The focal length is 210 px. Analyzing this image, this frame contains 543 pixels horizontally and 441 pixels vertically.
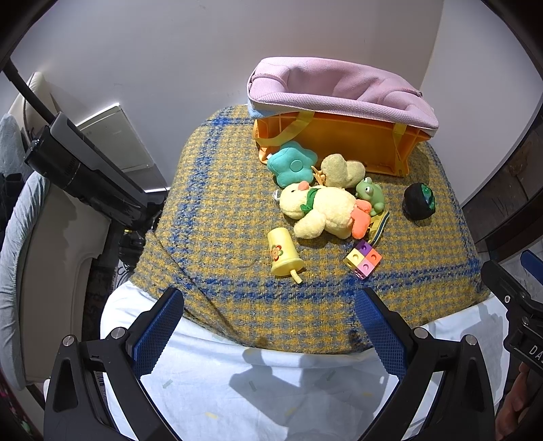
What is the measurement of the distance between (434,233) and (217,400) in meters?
0.426

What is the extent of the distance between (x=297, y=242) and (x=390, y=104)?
310 mm

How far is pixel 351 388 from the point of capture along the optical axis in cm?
18.4

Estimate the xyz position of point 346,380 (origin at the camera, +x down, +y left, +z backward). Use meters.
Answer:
(0.185, -0.093, -0.191)

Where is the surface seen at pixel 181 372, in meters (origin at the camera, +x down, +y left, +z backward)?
(0.181, 0.111, -0.200)

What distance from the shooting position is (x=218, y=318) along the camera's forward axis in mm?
245

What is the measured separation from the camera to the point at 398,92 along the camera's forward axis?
27.5 cm

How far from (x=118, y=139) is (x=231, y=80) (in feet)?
2.043

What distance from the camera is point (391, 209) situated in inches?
12.61

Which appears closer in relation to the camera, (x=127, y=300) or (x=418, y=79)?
(x=127, y=300)

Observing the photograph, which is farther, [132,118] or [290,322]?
[132,118]

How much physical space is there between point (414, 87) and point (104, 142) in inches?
48.66

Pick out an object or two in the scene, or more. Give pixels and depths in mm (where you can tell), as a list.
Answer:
- yellow plush duck (322,210): 260 mm
- white sheet (272,383): 194 mm
- tan plush (341,170): 291 mm
- green frog (370,192): 284 mm
- orange basket (343,142): 299 mm
- pale chair (41,271)

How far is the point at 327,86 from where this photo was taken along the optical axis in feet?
1.064

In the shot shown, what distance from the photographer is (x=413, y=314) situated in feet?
0.770

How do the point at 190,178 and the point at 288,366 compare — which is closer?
the point at 288,366

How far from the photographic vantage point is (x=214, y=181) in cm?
36.2

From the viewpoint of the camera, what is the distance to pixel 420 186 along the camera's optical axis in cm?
26.4
